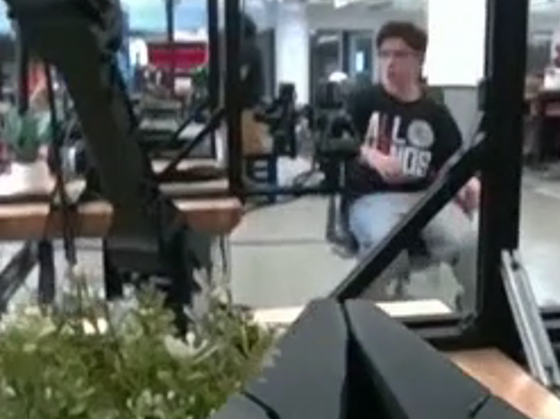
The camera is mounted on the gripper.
> Distance from camera to the point at (477, 241): does it exceed 200cm?
no
> What's the straight distance from the point at (477, 241) over to the point at (413, 343)? Use cm. Reply in plain English.
Roughly 75.0cm.
> Roughly how far is the point at (82, 381) from the point at (547, 71) in the actual scene? Use cm. Reply in plain English.
It comes to 483.7cm.
> Of the two, the point at (413, 343) and the point at (547, 71), which one is farther back? Reply in plain English.
The point at (547, 71).
